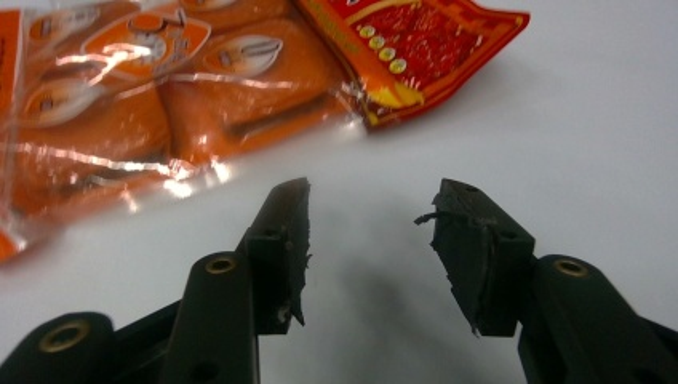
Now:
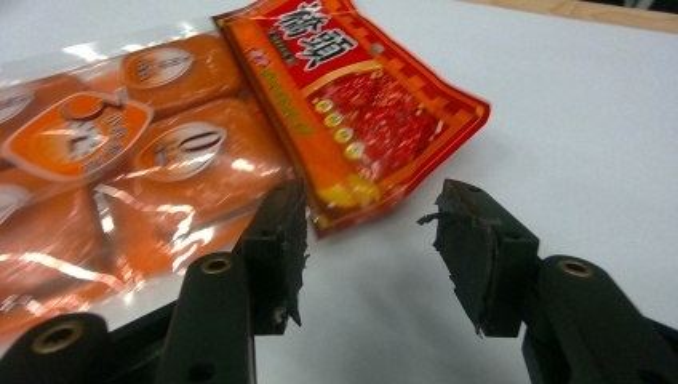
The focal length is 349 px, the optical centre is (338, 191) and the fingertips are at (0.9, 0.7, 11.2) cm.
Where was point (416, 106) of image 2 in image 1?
[455, 27]
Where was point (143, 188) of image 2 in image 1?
[210, 85]
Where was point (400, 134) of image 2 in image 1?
[441, 51]
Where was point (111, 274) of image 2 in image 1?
[182, 159]
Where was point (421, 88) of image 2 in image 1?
[459, 13]
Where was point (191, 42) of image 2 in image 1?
out of view
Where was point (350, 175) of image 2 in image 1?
[396, 83]
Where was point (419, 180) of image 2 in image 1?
[459, 84]
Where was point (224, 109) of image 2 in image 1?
[279, 26]
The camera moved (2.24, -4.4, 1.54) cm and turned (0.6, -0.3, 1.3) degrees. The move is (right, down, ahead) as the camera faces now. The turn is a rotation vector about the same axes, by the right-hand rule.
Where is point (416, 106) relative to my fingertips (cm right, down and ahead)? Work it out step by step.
Match in image 1: (455, 27)
Lens distortion: small
Without the rotation = (455, 27) rotated by (-0.6, 0.3, -1.3) degrees = (453, 29)
Parallax in y = 29 − 106 = -77 px
Pixels from centre = 29 − 191 = -162 px
Depth = (focal length × move down − pixels from centre × move ahead) / parallax = (349 × (-4.4) − (-162) × 1.54) / (-77) = (-1535.6 − (-249.48)) / (-77) = -1286.12 / (-77) = 16.7 cm
Right of the camera = (x − centre x) × depth / focal length = (416 − 338) × 16.7 / 349 = 3.7 cm
Down from the camera = (y − centre y) × depth / focal length = (106 − 191) × 16.7 / 349 = -4.1 cm
Offset = (right, down, depth) − fingertips = (3.7, -4.1, 16.7) − (0.9, 0.7, 11.2) = (2.8, -4.8, 5.5) cm
Would closing now pinch that exact spot? no
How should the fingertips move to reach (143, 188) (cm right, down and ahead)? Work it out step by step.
Match in image 1: (210, 85)
Lens distortion: small
Without the rotation = (210, 85) rotated by (-0.6, 0.3, -1.3) degrees = (210, 92)
Parallax in y = 92 − 188 = -96 px
Pixels from centre = 92 − 191 = -99 px
Depth = (focal length × move down − pixels from centre × move ahead) / parallax = (349 × (-4.4) − (-99) × 1.54) / (-96) = (-1535.6 − (-152.46)) / (-96) = -1383.14 / (-96) = 14.4 cm
Right of the camera = (x − centre x) × depth / focal length = (143 − 338) × 14.4 / 349 = -8.0 cm
Down from the camera = (y − centre y) × depth / focal length = (188 − 191) × 14.4 / 349 = -0.1 cm
Offset = (right, down, depth) − fingertips = (-8.0, -0.1, 14.4) − (0.9, 0.7, 11.2) = (-8.9, -0.8, 3.2) cm
Would closing now pinch that exact spot? no
